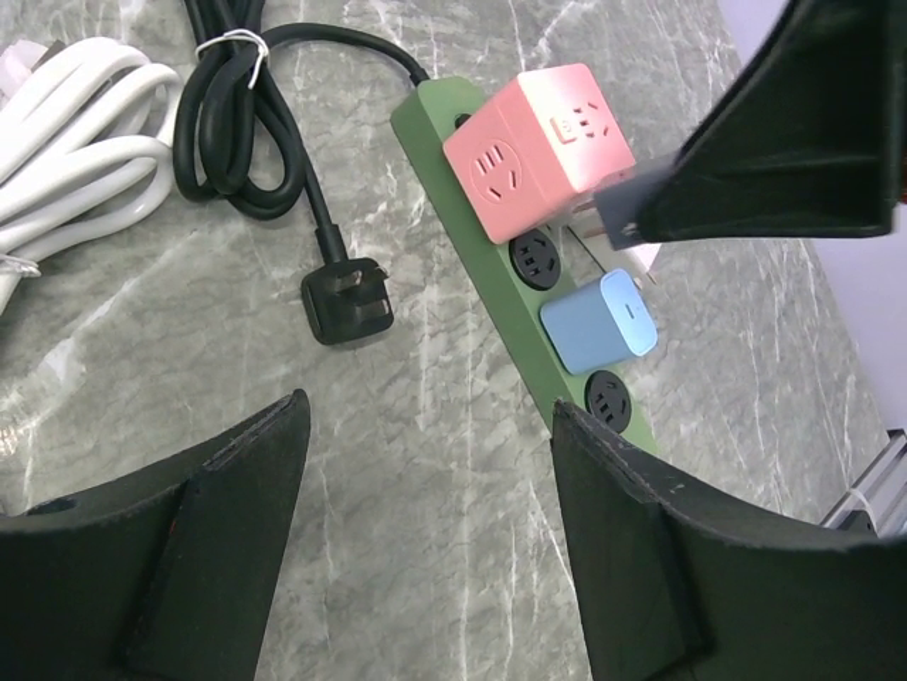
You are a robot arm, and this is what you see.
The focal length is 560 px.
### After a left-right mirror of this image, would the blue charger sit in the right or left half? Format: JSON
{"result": "left"}

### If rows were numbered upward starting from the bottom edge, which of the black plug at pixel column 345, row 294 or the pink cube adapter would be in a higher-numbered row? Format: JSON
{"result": "the pink cube adapter"}

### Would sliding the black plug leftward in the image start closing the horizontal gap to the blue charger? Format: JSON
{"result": "no"}

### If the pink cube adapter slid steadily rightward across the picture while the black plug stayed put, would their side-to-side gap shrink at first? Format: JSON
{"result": "no"}

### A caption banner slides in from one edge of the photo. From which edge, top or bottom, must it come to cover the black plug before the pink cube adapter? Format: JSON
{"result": "bottom"}

